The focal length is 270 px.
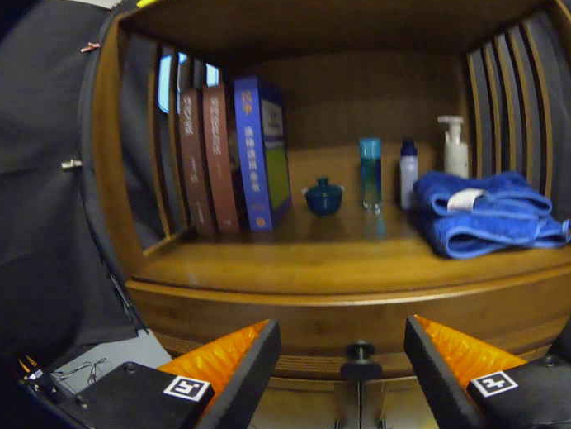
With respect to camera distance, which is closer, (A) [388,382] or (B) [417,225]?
(A) [388,382]

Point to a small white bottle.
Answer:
(409,180)

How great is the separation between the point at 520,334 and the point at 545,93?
354mm

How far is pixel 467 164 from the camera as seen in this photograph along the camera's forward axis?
1.268ft

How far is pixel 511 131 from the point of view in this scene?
0.980 feet

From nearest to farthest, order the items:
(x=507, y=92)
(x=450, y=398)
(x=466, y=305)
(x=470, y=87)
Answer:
(x=450, y=398)
(x=466, y=305)
(x=507, y=92)
(x=470, y=87)

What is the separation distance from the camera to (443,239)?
9.15 inches

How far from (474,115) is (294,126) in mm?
384

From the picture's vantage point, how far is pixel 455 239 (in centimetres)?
23.9

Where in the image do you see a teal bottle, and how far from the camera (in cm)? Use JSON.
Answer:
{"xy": [370, 172], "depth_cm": 43.6}

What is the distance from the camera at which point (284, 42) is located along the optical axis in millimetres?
405

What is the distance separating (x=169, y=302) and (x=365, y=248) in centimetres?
23.6

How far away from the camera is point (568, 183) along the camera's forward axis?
0.489m

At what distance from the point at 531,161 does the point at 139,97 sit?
125.0 cm

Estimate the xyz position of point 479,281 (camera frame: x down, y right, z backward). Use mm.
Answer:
(71, 168, -188)

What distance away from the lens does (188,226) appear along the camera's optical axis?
427 millimetres

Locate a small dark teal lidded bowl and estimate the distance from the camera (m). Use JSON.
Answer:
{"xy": [323, 197], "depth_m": 0.443}

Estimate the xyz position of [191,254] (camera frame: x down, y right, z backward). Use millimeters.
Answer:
(61, -131, -352)

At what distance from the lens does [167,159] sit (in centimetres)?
39.4

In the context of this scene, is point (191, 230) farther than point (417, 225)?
Yes

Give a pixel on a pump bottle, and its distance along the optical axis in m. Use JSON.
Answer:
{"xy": [455, 146], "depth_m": 0.388}
